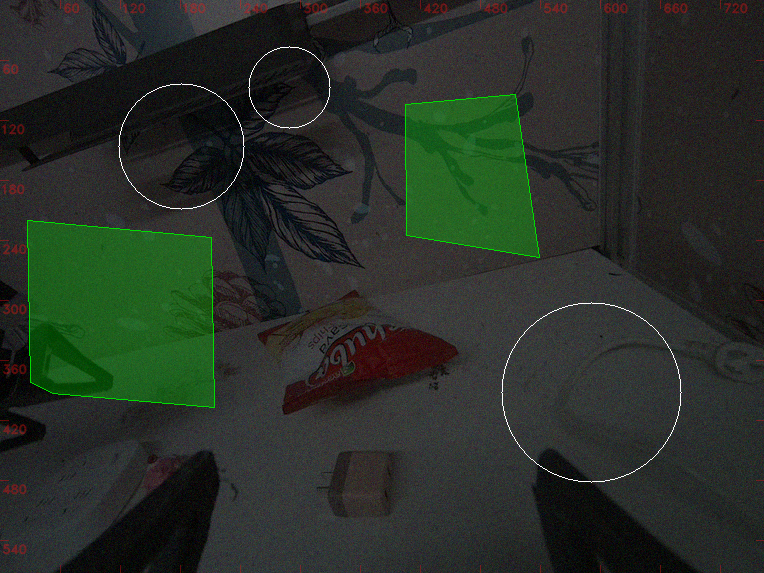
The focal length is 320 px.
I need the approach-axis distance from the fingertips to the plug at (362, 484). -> Roughly 0.098 meters ahead of the tips.
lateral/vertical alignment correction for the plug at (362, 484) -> I'd say 0.009 meters left and 0.160 meters down.
